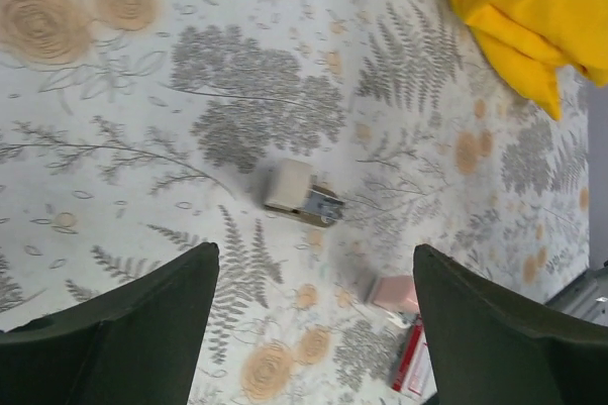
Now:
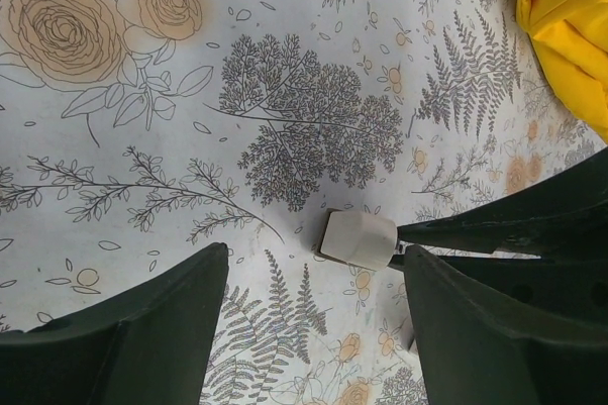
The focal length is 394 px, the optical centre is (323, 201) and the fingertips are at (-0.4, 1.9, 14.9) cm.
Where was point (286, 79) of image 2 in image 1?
[229, 62]
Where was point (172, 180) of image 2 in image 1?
[133, 143]
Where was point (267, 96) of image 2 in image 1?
[213, 76]
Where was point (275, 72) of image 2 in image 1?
[219, 56]
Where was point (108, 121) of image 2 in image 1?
[77, 95]
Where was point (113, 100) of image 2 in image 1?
[81, 78]
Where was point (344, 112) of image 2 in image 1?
[286, 90]
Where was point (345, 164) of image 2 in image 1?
[290, 134]
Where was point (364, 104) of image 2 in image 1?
[304, 83]
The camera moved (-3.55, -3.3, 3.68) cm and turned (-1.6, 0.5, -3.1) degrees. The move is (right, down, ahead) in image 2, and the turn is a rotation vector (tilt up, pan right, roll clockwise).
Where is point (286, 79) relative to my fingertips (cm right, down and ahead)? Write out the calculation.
In image 1: (229, 62)
Lens distortion: small
Without the rotation = (229, 62) rotated by (1.6, -0.5, 3.1) degrees = (232, 44)
Parallax in x = 232 - 286 = -54 px
Pixels from centre = 232 - 323 = -91 px
Depth = (focal length * move right - pixels from centre * move ahead) / parallax = (394 * (-3.55) - (-91) * 3.68) / (-54) = (-1398.7 - (-334.88)) / (-54) = -1063.82 / (-54) = 19.7 cm
Right of the camera = (x - centre x) * depth / focal length = (286 - 323) * 19.7 / 394 = -1.8 cm
Down from the camera = (y - centre y) * depth / focal length = (79 - 201) * 19.7 / 394 = -6.1 cm
Offset = (right, down, depth) - fingertips = (-1.8, -6.1, 19.7) - (-0.4, 1.9, 14.9) = (-1.4, -8.0, 4.8) cm
Between the fingers? no
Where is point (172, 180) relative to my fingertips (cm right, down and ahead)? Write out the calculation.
In image 1: (133, 143)
Lens distortion: small
Without the rotation = (133, 143) rotated by (1.6, -0.5, 3.1) degrees = (132, 121)
Parallax in y = 121 - 180 = -59 px
Pixels from centre = 121 - 201 = -80 px
Depth = (focal length * move down - pixels from centre * move ahead) / parallax = (394 * (-3.3) - (-80) * 3.68) / (-59) = (-1300.2 - (-294.4)) / (-59) = -1005.8 / (-59) = 17.0 cm
Right of the camera = (x - centre x) * depth / focal length = (172 - 323) * 17.0 / 394 = -6.5 cm
Down from the camera = (y - centre y) * depth / focal length = (180 - 201) * 17.0 / 394 = -0.9 cm
Offset = (right, down, depth) - fingertips = (-6.5, -0.9, 17.0) - (-0.4, 1.9, 14.9) = (-6.1, -2.8, 2.1) cm
Between the fingers? no
